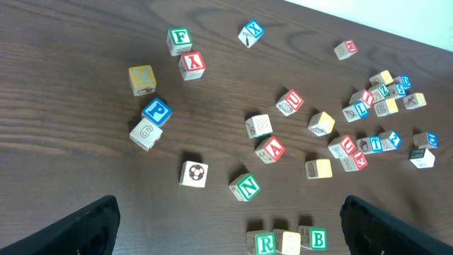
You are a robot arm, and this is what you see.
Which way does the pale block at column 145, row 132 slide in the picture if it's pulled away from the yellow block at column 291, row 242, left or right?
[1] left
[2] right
[1]
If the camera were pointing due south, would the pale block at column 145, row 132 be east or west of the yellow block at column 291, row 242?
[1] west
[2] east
[2]
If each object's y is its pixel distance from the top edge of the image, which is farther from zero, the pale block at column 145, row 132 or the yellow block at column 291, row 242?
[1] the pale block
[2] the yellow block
[2]
